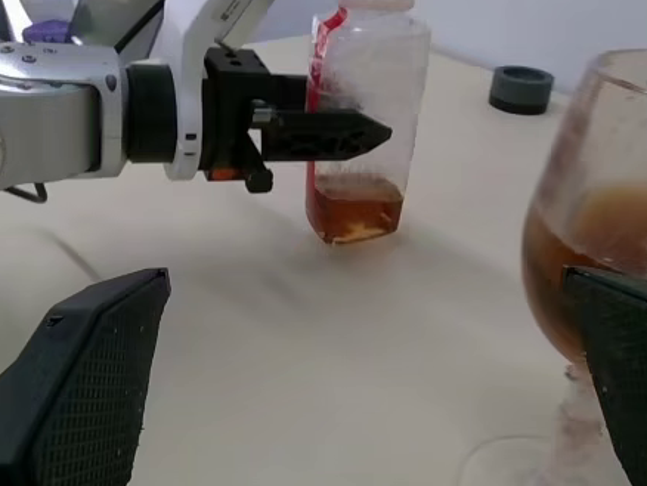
Comparing how far the bottle near (371, 46) and the drink near (352, 206) are from the camera, the farther is the drink.
For the drink near (352, 206), the width is 6.3 cm.
